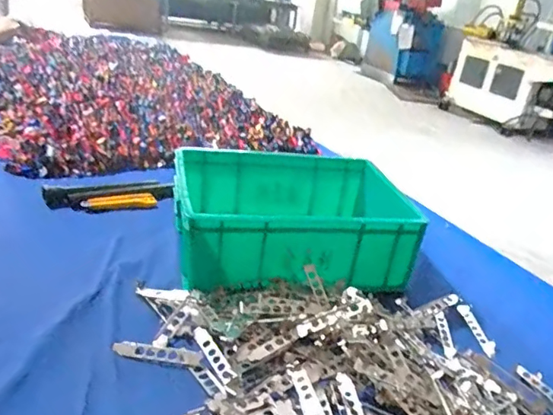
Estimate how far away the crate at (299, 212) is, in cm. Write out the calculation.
Endpoints: (176, 218), (427, 222)
True size ≈ 47.3 cm
Size in the image = sqrt((427 - 176)^2 + (222 - 218)^2) = 251 px
Focal length ≈ 500 px
Distance from the camera = focal length * true size / size in the image = 500 * 47.3 / 251 = 94.2 cm
